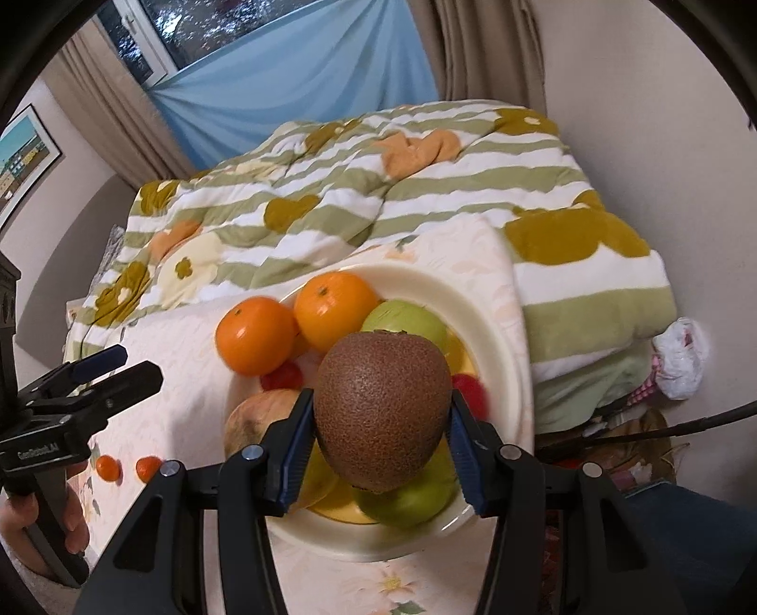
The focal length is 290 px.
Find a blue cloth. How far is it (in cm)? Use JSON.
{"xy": [235, 107], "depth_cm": 100.6}
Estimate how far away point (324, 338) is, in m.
0.187
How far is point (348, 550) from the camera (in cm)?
12.2
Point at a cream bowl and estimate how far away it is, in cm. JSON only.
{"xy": [392, 278], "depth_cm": 20.9}
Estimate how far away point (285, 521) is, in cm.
14.1
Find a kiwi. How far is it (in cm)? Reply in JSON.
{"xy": [382, 398], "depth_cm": 9.0}
